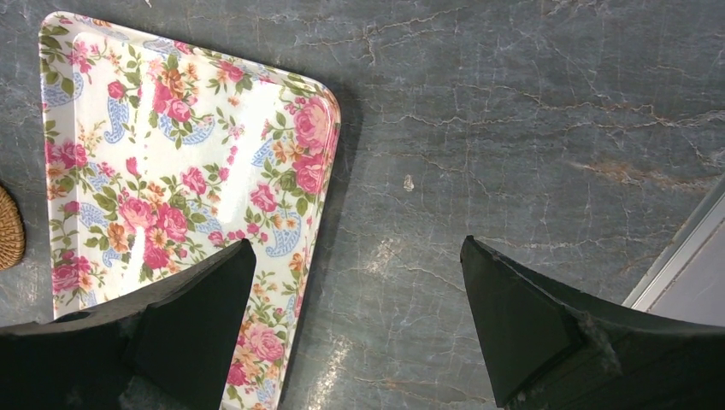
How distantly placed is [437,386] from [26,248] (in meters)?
0.372

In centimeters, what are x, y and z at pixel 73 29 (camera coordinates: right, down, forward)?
(-19.3, -11.9, 24.6)

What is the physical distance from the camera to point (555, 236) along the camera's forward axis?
222mm

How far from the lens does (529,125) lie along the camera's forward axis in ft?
0.679

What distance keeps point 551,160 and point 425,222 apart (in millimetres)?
81

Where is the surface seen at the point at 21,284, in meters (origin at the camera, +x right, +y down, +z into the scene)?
(-0.317, 0.074, 0.343)

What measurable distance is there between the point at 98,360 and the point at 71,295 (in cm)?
33.7

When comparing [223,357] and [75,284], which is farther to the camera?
[75,284]

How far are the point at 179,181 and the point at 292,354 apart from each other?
0.159m

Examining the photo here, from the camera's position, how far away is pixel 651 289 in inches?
8.62

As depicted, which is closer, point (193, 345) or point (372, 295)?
point (193, 345)

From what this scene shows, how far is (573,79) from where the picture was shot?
19.6 centimetres

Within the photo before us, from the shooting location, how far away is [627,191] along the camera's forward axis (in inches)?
8.10

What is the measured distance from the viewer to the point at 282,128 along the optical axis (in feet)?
0.778

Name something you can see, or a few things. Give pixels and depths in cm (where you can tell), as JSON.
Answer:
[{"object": "floral tray", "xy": [171, 163], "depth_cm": 26.2}, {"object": "orange-tan coaster", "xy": [9, 225]}]

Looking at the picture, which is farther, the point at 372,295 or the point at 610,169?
the point at 372,295

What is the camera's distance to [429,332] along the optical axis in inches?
10.26

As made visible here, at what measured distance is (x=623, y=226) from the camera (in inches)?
8.33
